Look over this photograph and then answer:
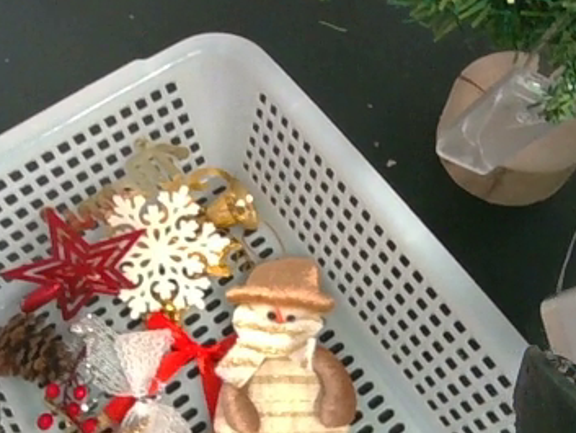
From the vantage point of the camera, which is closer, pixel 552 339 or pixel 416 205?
pixel 552 339

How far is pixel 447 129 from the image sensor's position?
35.8 centimetres

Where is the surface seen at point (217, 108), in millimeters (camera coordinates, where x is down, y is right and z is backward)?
(-69, -45, -405)

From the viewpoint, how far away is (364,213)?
1.150 feet

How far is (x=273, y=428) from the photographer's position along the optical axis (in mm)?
369

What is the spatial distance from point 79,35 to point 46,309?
0.230 m

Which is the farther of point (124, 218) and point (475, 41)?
point (475, 41)

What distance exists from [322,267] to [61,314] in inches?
6.67

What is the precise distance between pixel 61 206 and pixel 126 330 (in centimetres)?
8.8

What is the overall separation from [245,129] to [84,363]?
173 mm

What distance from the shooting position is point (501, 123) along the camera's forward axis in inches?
12.80

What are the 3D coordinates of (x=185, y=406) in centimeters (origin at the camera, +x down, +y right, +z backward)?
(11.2, -6.2, -39.0)

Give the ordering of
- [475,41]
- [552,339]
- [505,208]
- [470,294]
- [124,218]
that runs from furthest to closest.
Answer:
[475,41]
[505,208]
[124,218]
[470,294]
[552,339]

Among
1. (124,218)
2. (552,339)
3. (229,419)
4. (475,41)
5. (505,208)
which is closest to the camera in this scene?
(552,339)

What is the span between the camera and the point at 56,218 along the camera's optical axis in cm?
37.1

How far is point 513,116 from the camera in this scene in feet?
1.040

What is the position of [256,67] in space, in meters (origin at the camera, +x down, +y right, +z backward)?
(-0.086, -0.018, -0.368)

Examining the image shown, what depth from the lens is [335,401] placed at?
37.0cm

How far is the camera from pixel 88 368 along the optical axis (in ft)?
1.262

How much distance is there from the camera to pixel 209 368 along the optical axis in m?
0.391

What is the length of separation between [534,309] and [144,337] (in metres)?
0.245

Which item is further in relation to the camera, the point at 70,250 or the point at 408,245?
the point at 70,250

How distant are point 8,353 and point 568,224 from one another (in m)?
0.368
